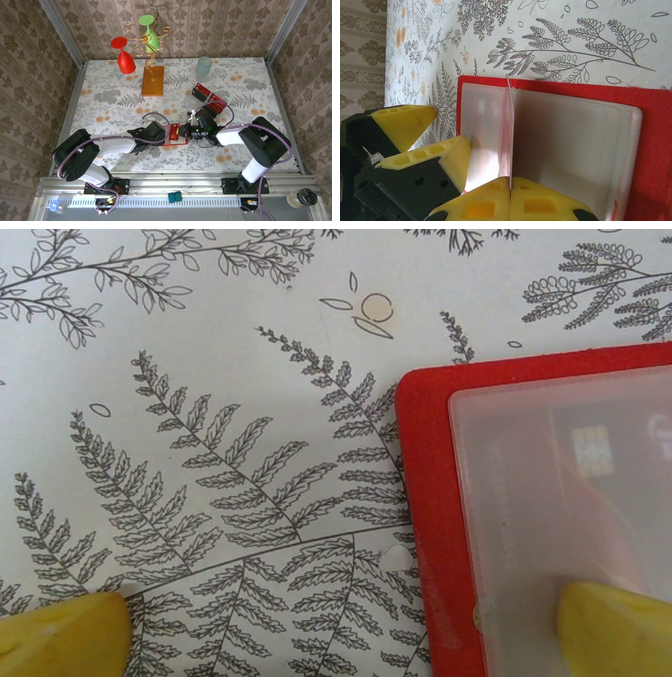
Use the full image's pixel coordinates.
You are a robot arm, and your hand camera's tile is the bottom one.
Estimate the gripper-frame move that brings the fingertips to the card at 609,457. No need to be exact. Move the gripper 60 mm to the right, 26 mm up and 20 mm forward.
